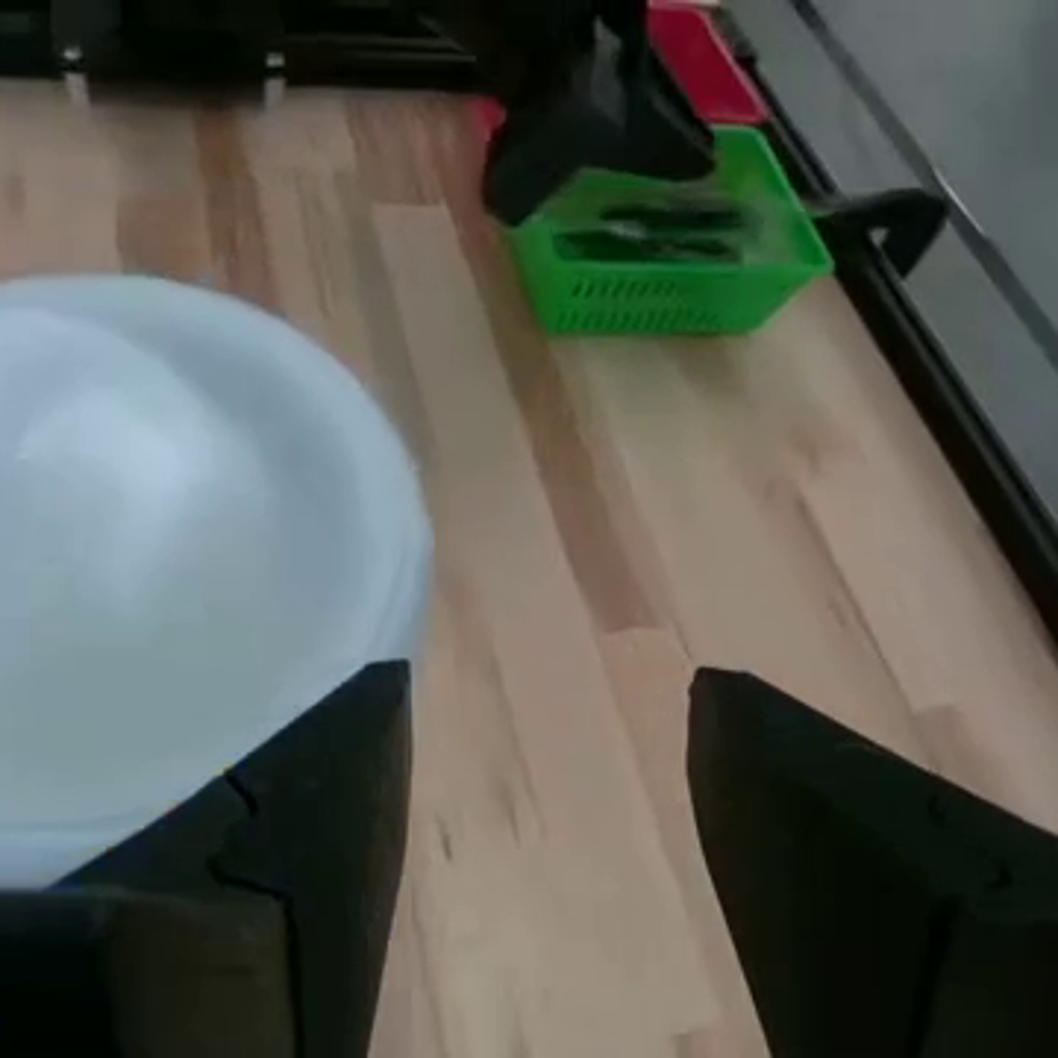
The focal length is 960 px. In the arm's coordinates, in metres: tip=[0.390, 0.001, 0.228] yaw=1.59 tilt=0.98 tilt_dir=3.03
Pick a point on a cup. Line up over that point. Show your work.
Cup: pixel (63, 559)
Spot straight below the gripper: (351, 1017)
Error right in the image ≈ -0.065 m
Error up in the image ≈ 0.030 m
Image right, in the arm's axes = (cos(yaw), sin(yaw)) = (cos(1.59), sin(1.59)) = (-0.019, 1.000)
Image up, in the arm's axes = (-sin(yaw), cos(yaw)) = (-1.000, -0.019)
Move = error right × image right + error up × image up = -0.065 × (-0.019, 1.000) + 0.030 × (-1.000, -0.019) = (-0.029, -0.066) m
New position = tip + move = (0.390, 0.001) + (-0.029, -0.066) = (0.361, -0.065) m
Distance to move = √((-0.029)² + (-0.066)²) = 0.072 m
Lined up before moving (within 0.02 m)? 0.072 ≥ 0.02, so no
